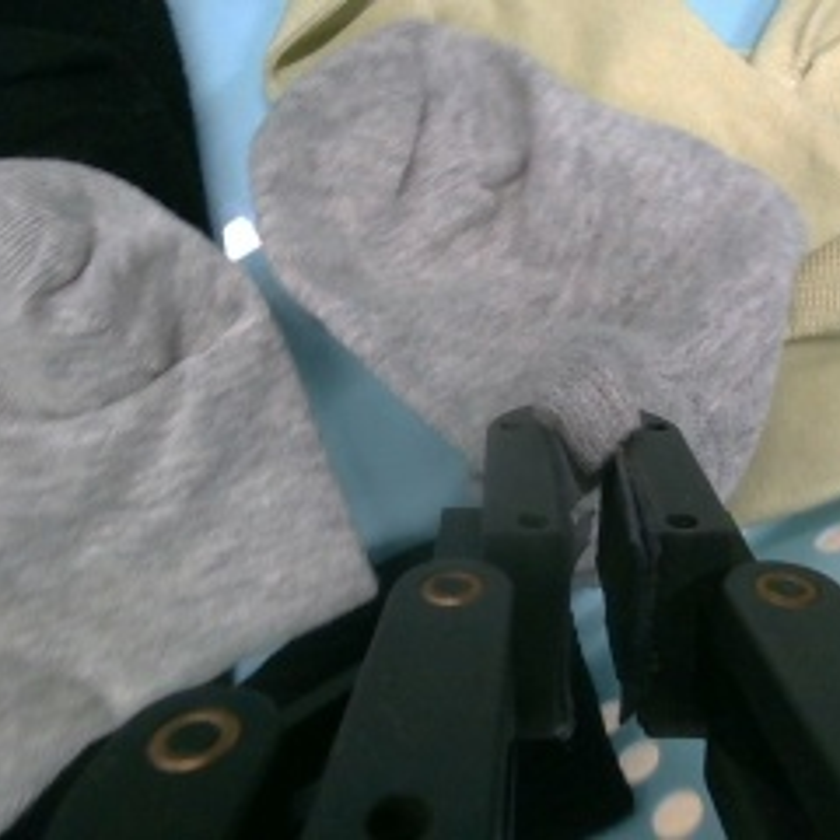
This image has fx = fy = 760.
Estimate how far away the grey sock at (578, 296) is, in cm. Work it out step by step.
Real span ≈ 9.2 cm
Edge pixels: (257, 140), (767, 389)
Span in the image = sqrt((767 - 257)^2 + (389 - 140)^2) = 568 px
Depth = focal length * real span / span in the image = 760 * 9.2 / 568 = 12.3 cm
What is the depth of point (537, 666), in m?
0.08
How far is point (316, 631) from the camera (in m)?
0.14
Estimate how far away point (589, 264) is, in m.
0.13
